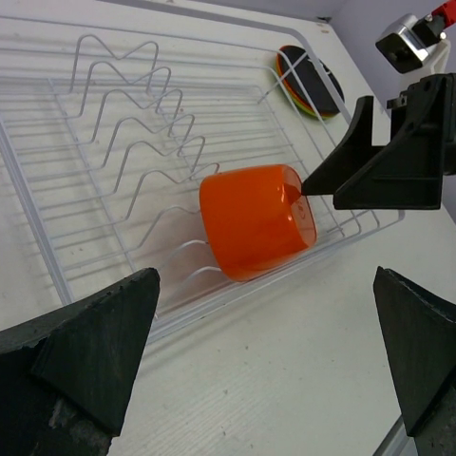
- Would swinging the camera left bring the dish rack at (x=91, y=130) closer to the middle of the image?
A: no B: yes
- B
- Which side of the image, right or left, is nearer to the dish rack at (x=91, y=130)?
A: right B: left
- B
